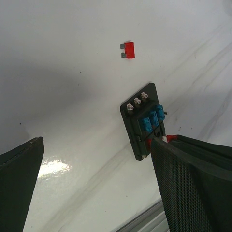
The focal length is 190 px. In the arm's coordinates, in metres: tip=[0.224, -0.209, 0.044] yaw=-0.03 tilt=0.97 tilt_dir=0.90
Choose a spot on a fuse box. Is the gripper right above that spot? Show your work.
Fuse box: at (131, 121)
Spot straight below the gripper: (63, 131)
Offset right in the image ≈ 0.085 m
Offset up in the image ≈ 0.001 m
Image right, in the arm's axes = (cos(yaw), sin(yaw)) = (cos(-0.03), sin(-0.03)) = (1.000, -0.030)
Image up, in the arm's axes = (-sin(yaw), cos(yaw)) = (0.030, 1.000)
Move = offset right · image right + offset up · image up = 0.085 · (1.000, -0.030) + 0.001 · (0.030, 1.000) = (0.085, -0.002) m
Goal = tip + move = (0.224, -0.209) + (0.085, -0.002) = (0.309, -0.211) m
Distance to move = √(0.085² + (-0.002)²) = 0.085 m
Lined up (within 0.02 m)? 0.085 ≥ 0.02, so no
